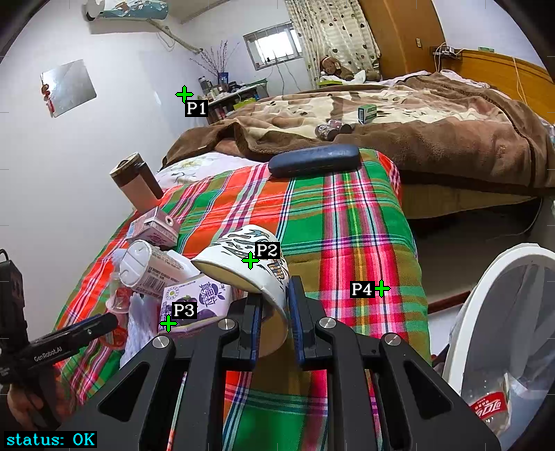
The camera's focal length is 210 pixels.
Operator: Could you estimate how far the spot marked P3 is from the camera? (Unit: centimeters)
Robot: About 13.9cm.
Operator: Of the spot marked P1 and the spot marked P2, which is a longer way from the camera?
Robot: The spot marked P1.
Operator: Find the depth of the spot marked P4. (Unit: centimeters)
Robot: About 14.4cm.
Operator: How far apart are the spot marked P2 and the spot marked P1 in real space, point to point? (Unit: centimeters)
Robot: About 243.3cm.
